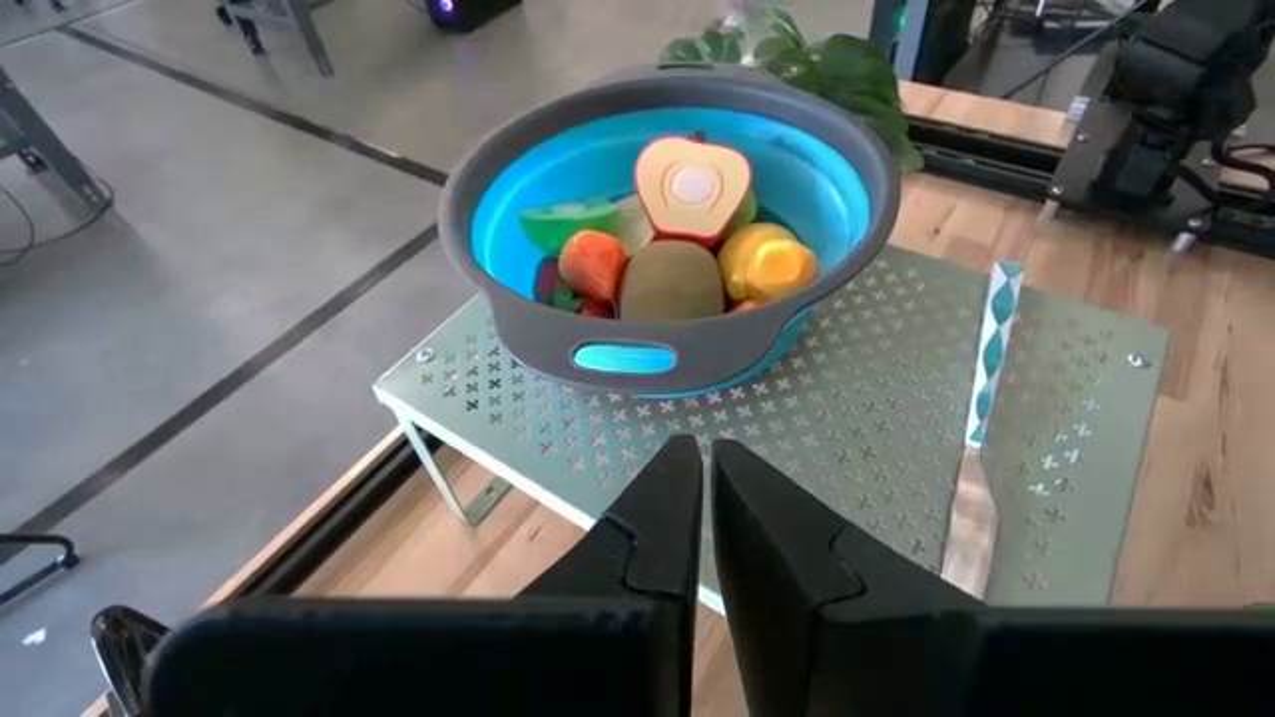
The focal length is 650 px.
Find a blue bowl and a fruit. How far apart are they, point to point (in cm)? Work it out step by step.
Blue bowl: at (554, 158), depth ≈ 34.1 cm
Fruit: at (670, 291), depth ≈ 28.4 cm
Difference in the image plane ≈ 9.7 cm
Depth difference = 34.1 - 28.4 = 5.7 cm
Distance = √(difference in the image plane² + depth difference²) = √(9.7² + 5.7²) = 11.3 cm
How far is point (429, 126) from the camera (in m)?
2.64
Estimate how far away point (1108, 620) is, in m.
0.04
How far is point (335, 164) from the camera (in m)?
2.49
